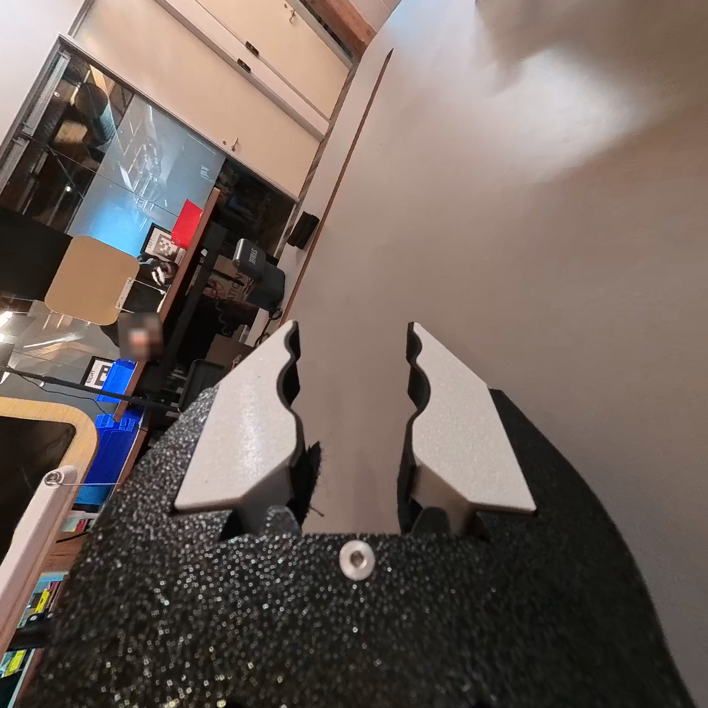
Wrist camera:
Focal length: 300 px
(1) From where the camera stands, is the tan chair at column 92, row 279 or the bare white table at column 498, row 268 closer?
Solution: Going with the bare white table.
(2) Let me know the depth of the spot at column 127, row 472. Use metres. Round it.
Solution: It's about 1.38 m away.
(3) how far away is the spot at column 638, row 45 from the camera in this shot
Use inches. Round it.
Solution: Somewhere near 6 in.
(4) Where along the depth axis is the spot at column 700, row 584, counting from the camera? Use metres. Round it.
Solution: It's roughly 0.08 m from the lens.
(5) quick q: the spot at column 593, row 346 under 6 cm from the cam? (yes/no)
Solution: no
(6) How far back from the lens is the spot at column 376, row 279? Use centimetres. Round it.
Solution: About 28 cm.
